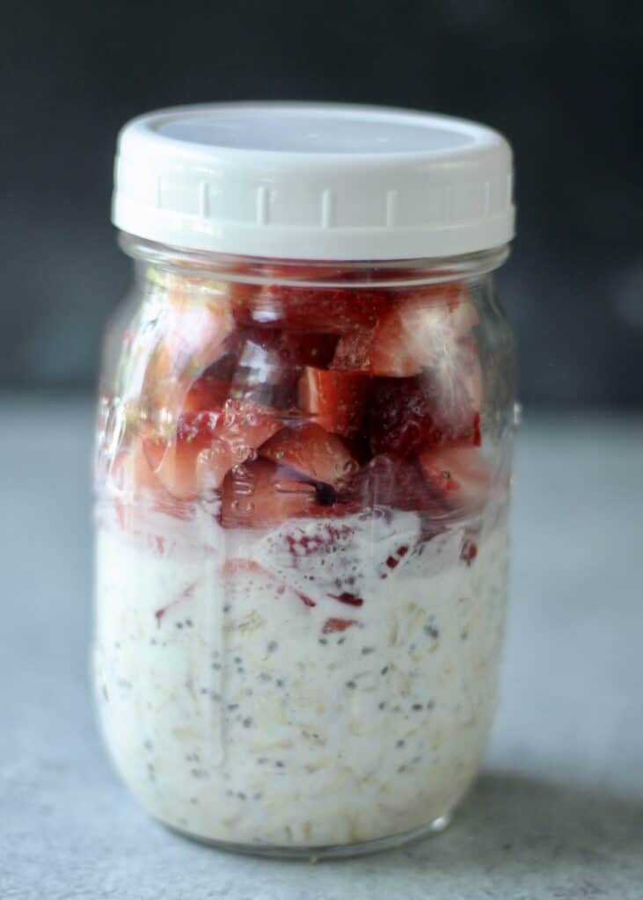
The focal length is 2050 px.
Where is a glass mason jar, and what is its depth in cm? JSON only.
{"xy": [300, 526], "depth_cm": 38.3}
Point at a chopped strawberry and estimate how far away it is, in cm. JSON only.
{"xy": [410, 333], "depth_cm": 38.8}
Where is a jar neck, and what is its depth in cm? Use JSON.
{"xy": [310, 266], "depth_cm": 37.8}
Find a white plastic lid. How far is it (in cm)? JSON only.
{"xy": [312, 181], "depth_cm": 37.0}
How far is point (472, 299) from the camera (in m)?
0.41
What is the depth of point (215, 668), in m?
0.40
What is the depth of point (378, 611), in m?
0.39
